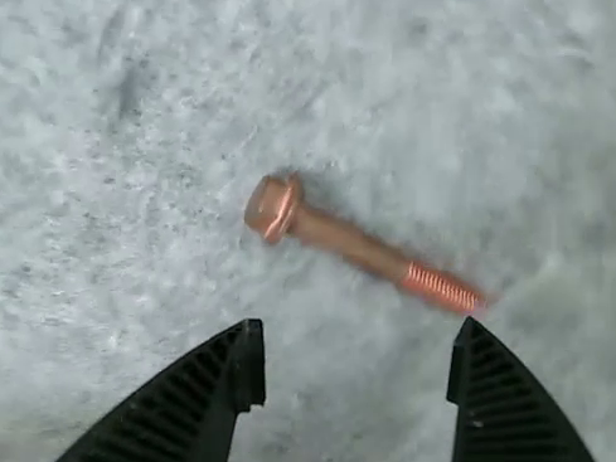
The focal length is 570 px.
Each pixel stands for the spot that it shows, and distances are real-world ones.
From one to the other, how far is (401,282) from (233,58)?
8.1 cm

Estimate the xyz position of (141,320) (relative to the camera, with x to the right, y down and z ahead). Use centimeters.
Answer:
(-5.3, 2.9, 18.1)

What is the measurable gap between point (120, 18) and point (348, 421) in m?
0.145

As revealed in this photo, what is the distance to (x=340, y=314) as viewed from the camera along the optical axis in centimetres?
18.2

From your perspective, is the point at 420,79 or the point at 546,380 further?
the point at 546,380

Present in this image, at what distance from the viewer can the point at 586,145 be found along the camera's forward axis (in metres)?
0.163

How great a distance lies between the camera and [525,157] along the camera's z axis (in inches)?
6.44

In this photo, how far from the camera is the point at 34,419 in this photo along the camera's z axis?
0.639 feet

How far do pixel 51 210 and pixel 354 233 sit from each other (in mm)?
89

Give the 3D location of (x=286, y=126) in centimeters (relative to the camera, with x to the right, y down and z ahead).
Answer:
(-0.6, -2.9, 15.8)

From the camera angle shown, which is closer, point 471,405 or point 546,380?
point 471,405

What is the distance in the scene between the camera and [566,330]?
0.185 m

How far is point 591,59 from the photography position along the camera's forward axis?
15.4 cm

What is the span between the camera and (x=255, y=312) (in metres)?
0.180

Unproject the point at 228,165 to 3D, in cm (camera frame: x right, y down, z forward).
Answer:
(-2.3, -1.9, 16.2)

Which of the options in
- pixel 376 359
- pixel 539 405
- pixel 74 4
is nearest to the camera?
pixel 539 405

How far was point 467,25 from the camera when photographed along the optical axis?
0.493ft

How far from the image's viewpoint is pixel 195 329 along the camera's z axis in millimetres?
182

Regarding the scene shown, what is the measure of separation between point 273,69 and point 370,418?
121 mm

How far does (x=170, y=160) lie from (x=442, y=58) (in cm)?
7.9

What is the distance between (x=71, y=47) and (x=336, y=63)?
70 millimetres

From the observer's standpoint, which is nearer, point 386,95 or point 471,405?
point 471,405

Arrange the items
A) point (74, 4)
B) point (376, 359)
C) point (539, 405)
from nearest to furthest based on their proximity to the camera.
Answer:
point (539, 405), point (74, 4), point (376, 359)
